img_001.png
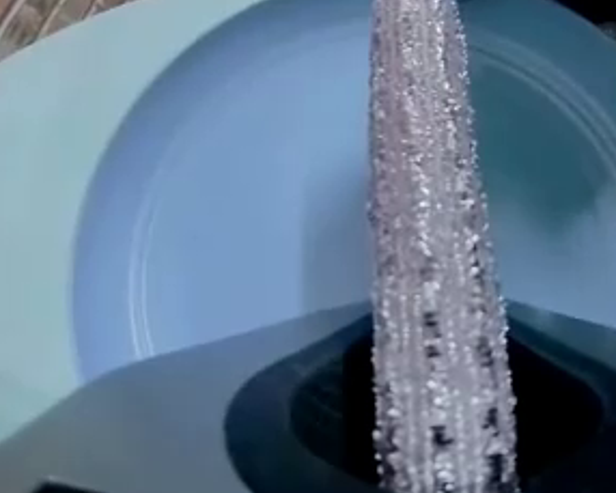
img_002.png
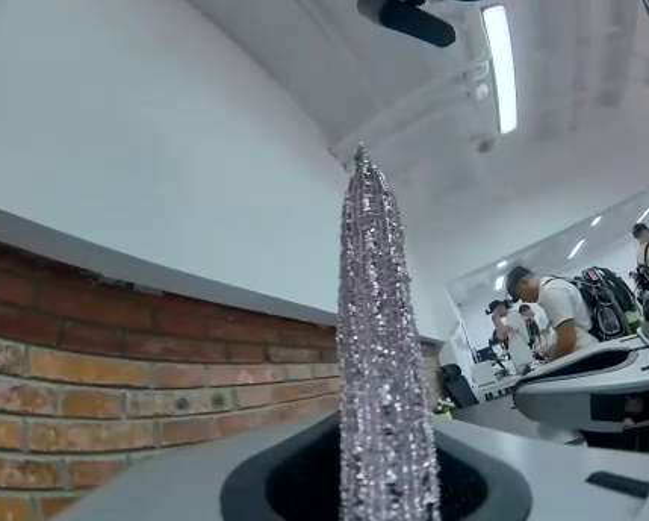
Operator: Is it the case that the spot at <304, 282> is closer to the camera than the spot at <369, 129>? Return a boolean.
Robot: true
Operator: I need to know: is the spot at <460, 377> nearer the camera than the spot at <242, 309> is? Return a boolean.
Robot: false
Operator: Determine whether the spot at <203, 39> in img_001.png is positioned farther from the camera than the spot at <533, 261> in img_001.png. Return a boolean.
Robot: true
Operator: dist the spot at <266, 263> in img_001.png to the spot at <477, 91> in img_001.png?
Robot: Roughly 11.7 centimetres in a straight line.
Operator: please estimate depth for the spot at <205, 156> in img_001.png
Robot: I'd estimate 15.6 centimetres.
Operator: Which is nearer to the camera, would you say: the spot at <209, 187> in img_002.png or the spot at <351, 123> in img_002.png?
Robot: the spot at <209, 187> in img_002.png
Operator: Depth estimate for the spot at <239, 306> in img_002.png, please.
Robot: 57.1 centimetres.
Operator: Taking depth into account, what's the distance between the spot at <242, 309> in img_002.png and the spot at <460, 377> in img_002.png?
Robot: roughly 237.6 centimetres
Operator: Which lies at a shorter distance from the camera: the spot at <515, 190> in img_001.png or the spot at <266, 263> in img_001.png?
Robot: The closer one is the spot at <515, 190> in img_001.png.
